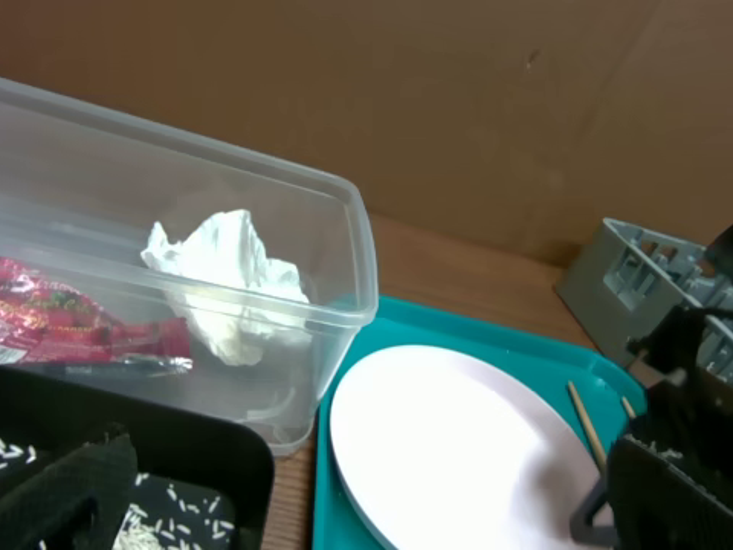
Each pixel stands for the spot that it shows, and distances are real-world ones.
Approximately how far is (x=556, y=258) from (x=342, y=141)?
337 mm

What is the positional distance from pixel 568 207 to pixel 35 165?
57.7 cm

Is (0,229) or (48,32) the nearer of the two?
(0,229)

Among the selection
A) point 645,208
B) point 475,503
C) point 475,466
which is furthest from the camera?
point 645,208

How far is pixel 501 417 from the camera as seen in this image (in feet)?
1.19

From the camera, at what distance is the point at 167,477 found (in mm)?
248

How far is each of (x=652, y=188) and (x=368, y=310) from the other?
0.55m

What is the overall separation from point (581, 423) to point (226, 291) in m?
0.32

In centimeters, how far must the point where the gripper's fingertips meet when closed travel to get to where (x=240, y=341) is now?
15.7

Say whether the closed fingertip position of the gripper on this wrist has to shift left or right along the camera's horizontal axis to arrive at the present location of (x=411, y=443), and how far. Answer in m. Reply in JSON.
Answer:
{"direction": "right", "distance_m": 0.028}

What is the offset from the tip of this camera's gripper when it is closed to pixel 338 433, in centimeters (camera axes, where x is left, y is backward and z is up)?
(1.7, -19.2, -5.7)

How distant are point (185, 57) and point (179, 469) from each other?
1.444ft

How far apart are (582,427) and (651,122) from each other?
39.7 cm

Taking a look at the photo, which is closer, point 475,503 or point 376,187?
point 475,503

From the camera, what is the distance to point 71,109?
1.117 ft

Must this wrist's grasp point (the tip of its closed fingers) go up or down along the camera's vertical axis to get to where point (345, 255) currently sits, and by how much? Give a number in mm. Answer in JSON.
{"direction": "up", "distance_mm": 47}

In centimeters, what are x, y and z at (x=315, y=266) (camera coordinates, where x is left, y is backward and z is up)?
(4.1, -40.6, 0.7)

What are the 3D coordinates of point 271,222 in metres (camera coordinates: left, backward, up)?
(0.075, -0.395, 0.042)

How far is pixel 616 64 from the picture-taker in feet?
1.80

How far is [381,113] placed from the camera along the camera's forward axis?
1.849 ft

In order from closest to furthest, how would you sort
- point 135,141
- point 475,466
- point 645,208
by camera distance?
point 475,466 → point 135,141 → point 645,208

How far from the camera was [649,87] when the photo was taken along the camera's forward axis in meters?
0.56

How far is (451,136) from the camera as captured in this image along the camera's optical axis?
582 millimetres

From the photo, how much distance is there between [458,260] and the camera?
59.8cm

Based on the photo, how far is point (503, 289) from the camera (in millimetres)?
570

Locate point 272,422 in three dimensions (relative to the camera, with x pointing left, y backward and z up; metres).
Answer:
(0.052, -0.277, -0.082)

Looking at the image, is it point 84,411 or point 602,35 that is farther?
point 602,35
